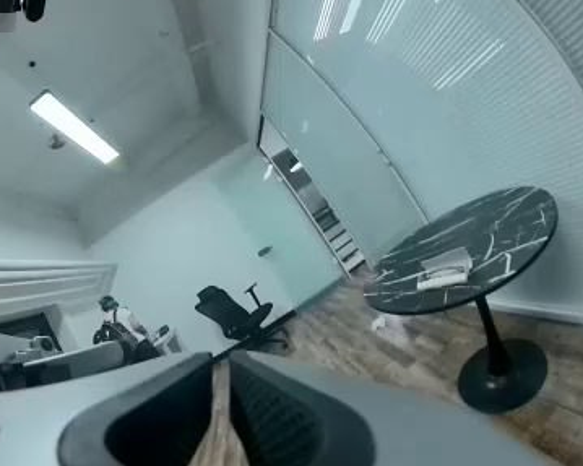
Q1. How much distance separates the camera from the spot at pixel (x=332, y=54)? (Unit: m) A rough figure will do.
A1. 1.36

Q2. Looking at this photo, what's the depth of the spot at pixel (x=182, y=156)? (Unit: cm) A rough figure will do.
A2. 338

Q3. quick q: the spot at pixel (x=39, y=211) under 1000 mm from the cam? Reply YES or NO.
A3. NO.

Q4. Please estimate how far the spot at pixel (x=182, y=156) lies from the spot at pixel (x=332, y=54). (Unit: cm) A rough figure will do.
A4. 280

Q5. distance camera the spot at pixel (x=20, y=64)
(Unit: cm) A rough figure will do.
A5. 95

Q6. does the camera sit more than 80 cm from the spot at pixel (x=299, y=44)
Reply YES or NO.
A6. YES.

